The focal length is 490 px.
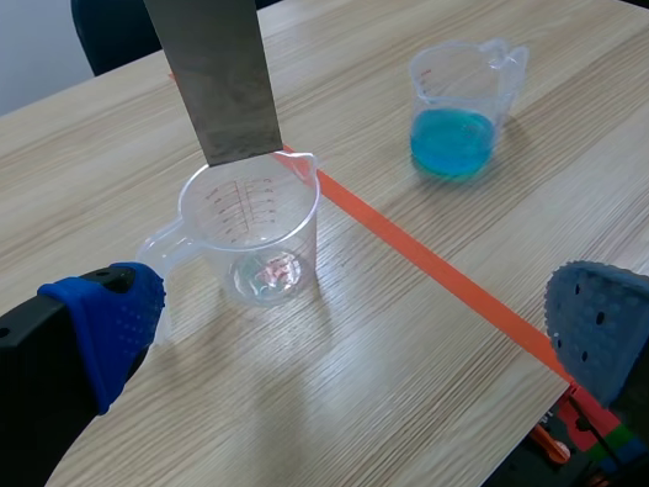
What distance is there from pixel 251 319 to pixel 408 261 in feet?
0.430

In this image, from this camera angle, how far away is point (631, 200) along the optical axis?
1.386ft

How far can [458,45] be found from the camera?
1.414 feet

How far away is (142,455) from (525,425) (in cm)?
24.1

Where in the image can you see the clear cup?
[257, 236]

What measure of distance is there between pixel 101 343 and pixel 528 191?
416 millimetres

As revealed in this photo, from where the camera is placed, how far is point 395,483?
27.9 centimetres

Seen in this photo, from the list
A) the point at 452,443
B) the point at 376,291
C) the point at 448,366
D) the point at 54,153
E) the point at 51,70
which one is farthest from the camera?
the point at 51,70

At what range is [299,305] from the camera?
364mm

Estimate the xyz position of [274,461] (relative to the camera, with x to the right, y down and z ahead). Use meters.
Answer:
(-0.031, 0.134, 0.290)

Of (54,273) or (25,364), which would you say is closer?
(25,364)

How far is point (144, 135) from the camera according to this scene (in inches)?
20.22

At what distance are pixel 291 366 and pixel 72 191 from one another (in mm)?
287

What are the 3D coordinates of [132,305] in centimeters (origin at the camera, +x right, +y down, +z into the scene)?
(-4.0, 1.3, 9.8)

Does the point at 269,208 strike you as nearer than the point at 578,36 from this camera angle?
Yes

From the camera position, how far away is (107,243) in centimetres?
41.4

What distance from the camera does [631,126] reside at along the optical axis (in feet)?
1.605

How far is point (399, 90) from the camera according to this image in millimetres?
547

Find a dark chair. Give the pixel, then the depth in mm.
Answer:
(117, 9), 647 mm
